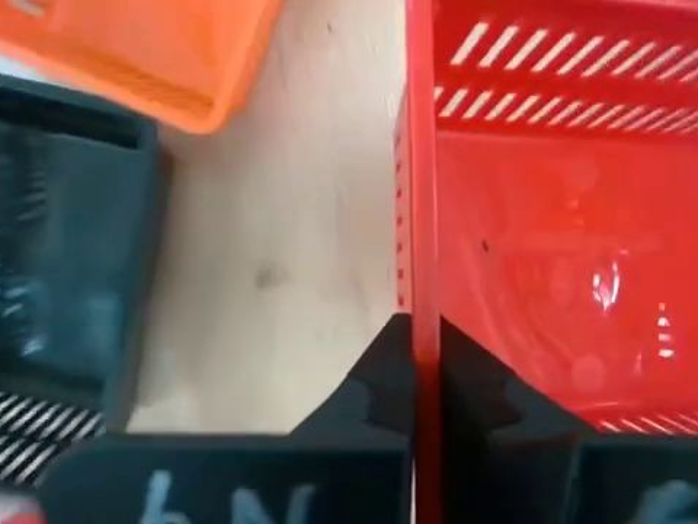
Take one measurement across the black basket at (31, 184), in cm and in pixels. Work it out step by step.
True span ≈ 15.6 cm
Edge pixels: (30, 83), (30, 486)
Apparent span = 486 − 83 = 403 px
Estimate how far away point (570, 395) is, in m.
0.20
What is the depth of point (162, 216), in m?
0.21
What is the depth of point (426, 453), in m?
0.08
